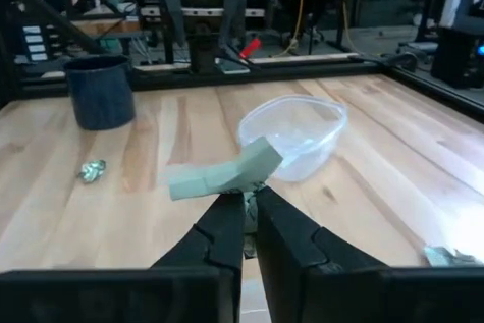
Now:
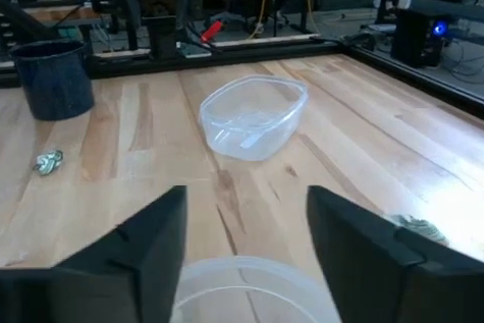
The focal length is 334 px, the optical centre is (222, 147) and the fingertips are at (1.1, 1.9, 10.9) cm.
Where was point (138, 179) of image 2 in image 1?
[175, 193]
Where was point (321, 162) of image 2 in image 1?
[360, 187]
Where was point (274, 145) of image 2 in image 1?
[312, 166]
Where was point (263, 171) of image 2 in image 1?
[300, 192]
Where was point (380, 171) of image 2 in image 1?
[422, 199]
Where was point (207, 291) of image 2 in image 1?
[251, 311]
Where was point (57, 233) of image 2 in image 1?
[99, 241]
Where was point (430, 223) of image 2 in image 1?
[477, 259]
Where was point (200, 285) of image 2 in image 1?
[249, 303]
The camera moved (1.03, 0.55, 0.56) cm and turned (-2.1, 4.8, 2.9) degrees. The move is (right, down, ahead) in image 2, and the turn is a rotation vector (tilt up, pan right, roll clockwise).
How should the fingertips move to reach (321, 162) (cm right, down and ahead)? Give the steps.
In image 1: (360, 187)
Lens distortion: small
Corrected for the turn = (360, 187) rotated by (2.1, -4.8, -2.9) degrees = (329, 168)
Parallax in x = 329 − 321 = 8 px, too small to triangulate
Depth by eye ≈ 34.4 cm
Right of the camera = (x − centre x) × depth ÷ focal length = (321 − 222) × 34.4 ÷ 334 = 10.2 cm
Down from the camera = (y − centre y) × depth ÷ focal length = (162 − 147) × 34.4 ÷ 334 = 1.5 cm
Offset = (right, down, depth) − fingertips = (10.2, 1.5, 34.4) − (1.1, 1.9, 10.9) = (9.1, -0.4, 23.5) cm
Between the fingers? no
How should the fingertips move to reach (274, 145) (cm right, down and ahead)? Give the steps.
In image 1: (312, 166)
Lens distortion: small
Corrected for the turn = (312, 166) rotated by (2.1, -4.8, -2.9) degrees = (283, 150)
Parallax in x = 283 − 274 = 9 px, too small to triangulate
Depth by eye ≈ 36.0 cm
Right of the camera = (x − centre x) × depth ÷ focal length = (274 − 222) × 36.0 ÷ 334 = 5.6 cm
Down from the camera = (y − centre y) × depth ÷ focal length = (145 − 147) × 36.0 ÷ 334 = -0.2 cm
Offset = (right, down, depth) − fingertips = (5.6, -0.2, 36.0) − (1.1, 1.9, 10.9) = (4.5, -2.1, 25.1) cm
Between the fingers? no
